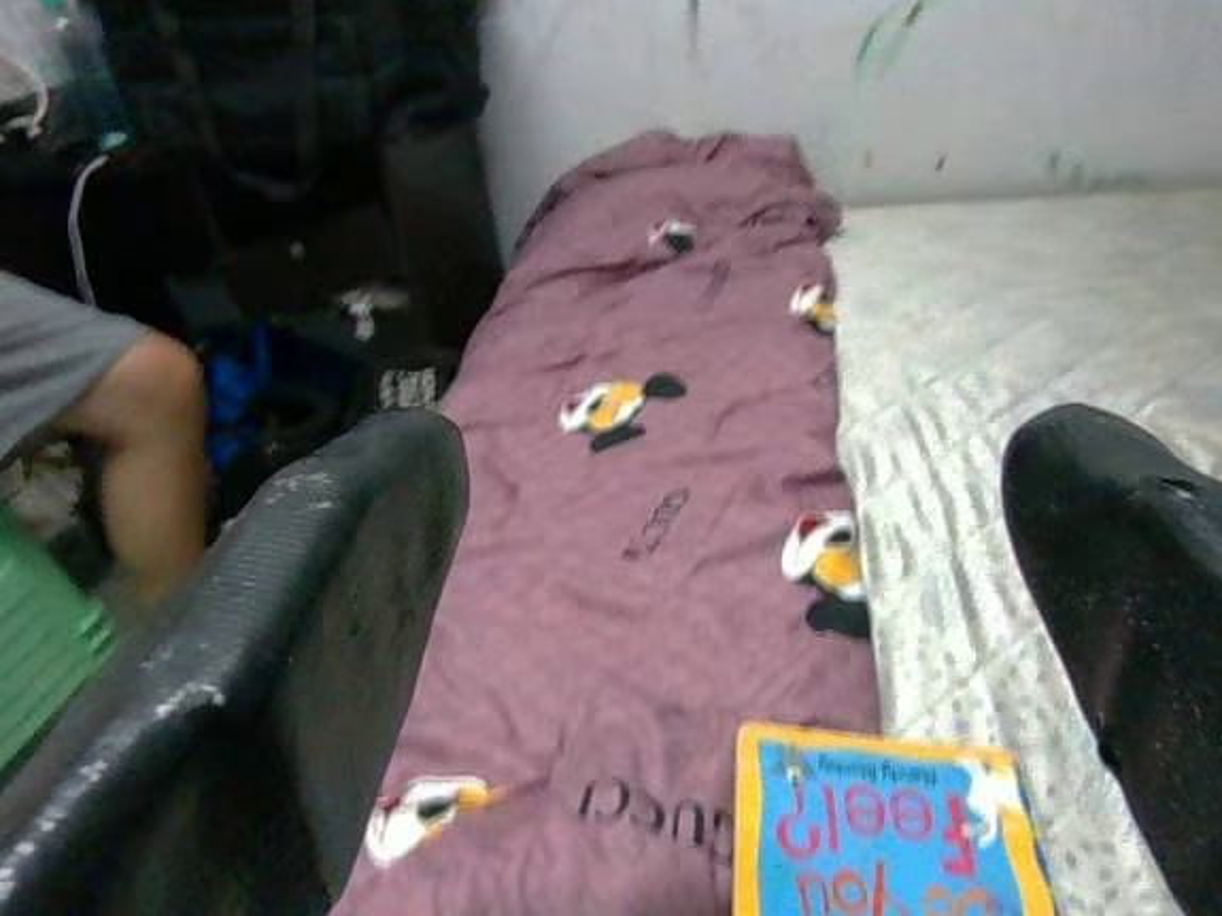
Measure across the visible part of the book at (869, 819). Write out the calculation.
Real size ≈ 15.4 cm
Edge pixels: (734, 819), (1029, 819)
Size in the image = 1029 − 734 = 295 px
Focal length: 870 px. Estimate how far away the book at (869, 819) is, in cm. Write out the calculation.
Depth = focal length × real size / size in the image = 870 × 15.4 / 295 = 45.4 cm
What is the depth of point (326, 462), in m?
0.08
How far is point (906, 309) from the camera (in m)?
1.06
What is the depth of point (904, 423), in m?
0.82
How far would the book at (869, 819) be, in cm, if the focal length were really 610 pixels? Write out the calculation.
Depth = focal length × real size / size in the image = 610 × 15.4 / 295 = 31.8 cm
